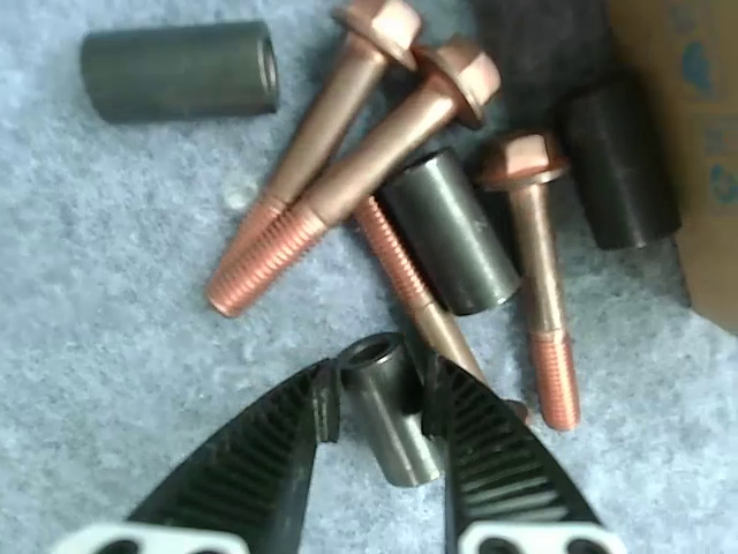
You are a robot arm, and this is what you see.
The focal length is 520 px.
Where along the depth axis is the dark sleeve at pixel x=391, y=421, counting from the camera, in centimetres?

roughly 11.5 cm

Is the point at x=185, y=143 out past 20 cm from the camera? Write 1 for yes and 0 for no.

0

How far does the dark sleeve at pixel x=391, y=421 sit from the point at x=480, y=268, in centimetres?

roughly 3.9 cm

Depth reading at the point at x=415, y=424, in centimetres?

roughly 11.7 cm

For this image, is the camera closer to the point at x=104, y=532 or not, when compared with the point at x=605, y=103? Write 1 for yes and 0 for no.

1

